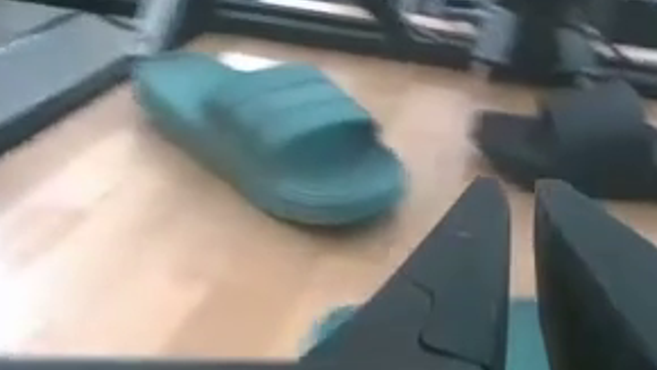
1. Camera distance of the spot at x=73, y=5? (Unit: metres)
Close to 0.852 m.
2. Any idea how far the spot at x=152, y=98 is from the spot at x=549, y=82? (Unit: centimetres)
roughly 37.8 cm
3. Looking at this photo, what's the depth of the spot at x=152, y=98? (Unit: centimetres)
Roughly 57.1 cm.
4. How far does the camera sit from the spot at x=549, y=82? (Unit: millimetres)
That's 712 mm.
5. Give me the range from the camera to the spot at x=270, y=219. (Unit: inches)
Roughly 18.8 in.
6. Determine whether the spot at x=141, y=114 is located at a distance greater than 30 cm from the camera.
yes
